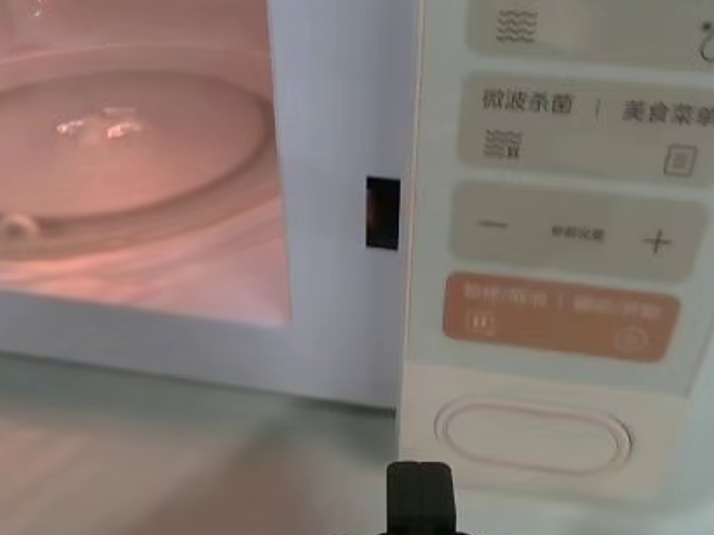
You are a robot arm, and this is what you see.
**Question:** Work out how far the orange key at (558, 318) is from the button at (533, 438). Reply in plain English.
**Answer:** Taking depth into account, the orange key at (558, 318) and the button at (533, 438) are 0.047 metres apart.

**Question:** How far off is the control strip at (592, 152) from whoever took this picture? Reply in plain English.
**Answer:** From the viewpoint of this photo, the control strip at (592, 152) is 0.153 metres away.

**Question:** Give me the longest visible dimension of the orange key at (558, 318). Reply in plain English.
**Answer:** Lengthwise, the orange key at (558, 318) comes in at around 0.059 metres.

**Question:** Work out how far the button at (533, 438) is from the camera's viewpoint. Reply in plain English.
**Answer:** From the lens, the button at (533, 438) is about 0.205 metres away.

